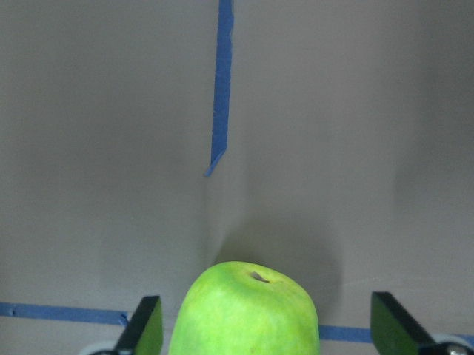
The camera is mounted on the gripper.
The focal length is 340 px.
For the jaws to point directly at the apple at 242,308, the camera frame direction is down.
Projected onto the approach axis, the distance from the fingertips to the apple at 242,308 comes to 1.3 centimetres.
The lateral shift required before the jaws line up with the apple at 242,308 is 1.0 centimetres to the left.
